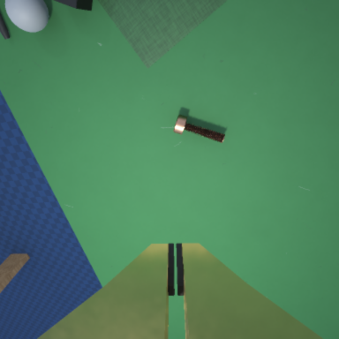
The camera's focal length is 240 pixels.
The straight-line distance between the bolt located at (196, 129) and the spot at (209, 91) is 46 mm.
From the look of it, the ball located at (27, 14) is 247 mm from the camera.
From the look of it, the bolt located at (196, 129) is 293 mm from the camera.
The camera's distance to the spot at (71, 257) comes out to 1741 mm.
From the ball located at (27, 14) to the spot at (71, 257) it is 1775 mm.
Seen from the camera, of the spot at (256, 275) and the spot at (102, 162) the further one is the spot at (256, 275).
